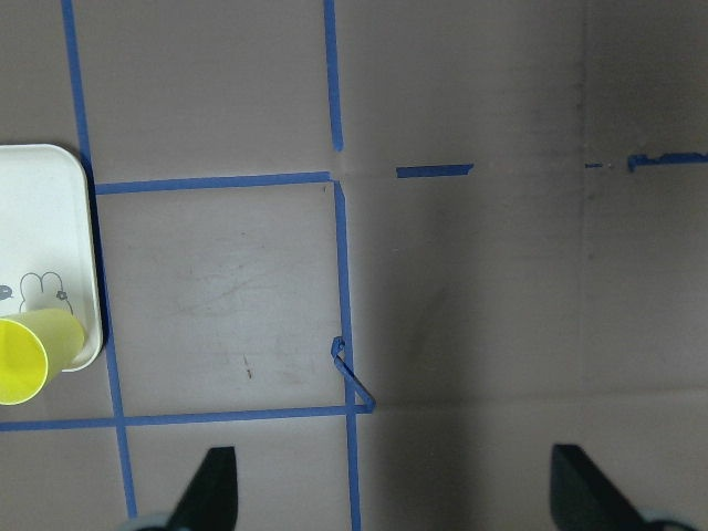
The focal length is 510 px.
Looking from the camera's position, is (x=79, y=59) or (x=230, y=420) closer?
(x=79, y=59)

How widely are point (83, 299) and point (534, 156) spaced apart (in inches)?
18.22

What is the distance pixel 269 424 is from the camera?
534mm

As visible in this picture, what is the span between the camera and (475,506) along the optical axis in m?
0.552

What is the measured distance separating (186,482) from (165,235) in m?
0.265

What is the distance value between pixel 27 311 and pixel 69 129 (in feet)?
0.606

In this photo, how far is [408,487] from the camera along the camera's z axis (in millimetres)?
547

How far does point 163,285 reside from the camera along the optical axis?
50.8 centimetres

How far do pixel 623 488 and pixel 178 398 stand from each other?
1.585 feet

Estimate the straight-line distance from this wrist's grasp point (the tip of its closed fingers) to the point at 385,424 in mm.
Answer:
390

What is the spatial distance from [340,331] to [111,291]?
23.1 cm

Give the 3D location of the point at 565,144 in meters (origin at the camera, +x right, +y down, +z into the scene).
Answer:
(0.198, -0.115, 0.490)

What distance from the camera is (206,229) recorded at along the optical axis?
1.638ft

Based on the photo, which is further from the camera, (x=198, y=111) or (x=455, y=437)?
(x=455, y=437)

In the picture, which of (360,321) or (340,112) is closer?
(340,112)

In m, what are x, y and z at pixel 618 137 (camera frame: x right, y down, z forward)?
(0.249, -0.122, 0.489)

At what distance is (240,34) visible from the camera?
18.51 inches

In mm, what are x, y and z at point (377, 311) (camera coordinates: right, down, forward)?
(19, 47, 515)

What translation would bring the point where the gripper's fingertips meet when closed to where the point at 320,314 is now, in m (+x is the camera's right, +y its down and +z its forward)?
(-0.051, -0.008, 0.354)

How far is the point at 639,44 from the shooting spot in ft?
1.560

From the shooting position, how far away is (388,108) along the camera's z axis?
482 mm

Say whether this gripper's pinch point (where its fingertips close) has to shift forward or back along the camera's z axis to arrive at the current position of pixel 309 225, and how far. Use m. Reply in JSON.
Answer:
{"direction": "forward", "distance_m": 0.339}

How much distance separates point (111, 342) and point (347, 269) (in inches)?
9.88

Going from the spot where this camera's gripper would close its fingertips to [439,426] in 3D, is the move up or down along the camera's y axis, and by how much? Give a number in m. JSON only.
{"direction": "down", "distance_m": 0.111}

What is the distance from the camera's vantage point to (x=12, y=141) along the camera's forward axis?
484 mm
